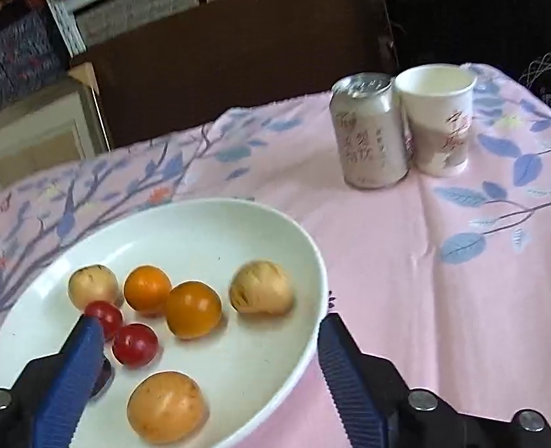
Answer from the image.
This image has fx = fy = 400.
Of the point at column 420, row 239 and the point at column 324, row 117, which sits deeper in the scene? Answer in JSON.
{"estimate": "point at column 324, row 117"}
Which has the lower depth value, the point at column 393, row 198 or the point at column 61, row 142? Answer in JSON.
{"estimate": "point at column 393, row 198"}
Check if the point at column 259, row 299 is closer to camera than the point at column 331, row 34. Answer in JSON.
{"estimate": true}
What's the length of the vector from the point at column 177, row 112 to the point at column 324, row 117, in meters? Answer in JSON.
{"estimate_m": 0.736}
What's the range from the camera to the point at column 177, row 112, in meters? Answer in JSON.
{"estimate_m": 1.115}
What's the straight distance from the point at column 259, row 299 over to the point at column 61, row 142, in meters? Answer in JSON.
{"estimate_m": 1.144}
what's the real distance the point at column 393, row 198 to the point at column 420, row 239
(in meters) Answer in JSON.
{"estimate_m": 0.059}
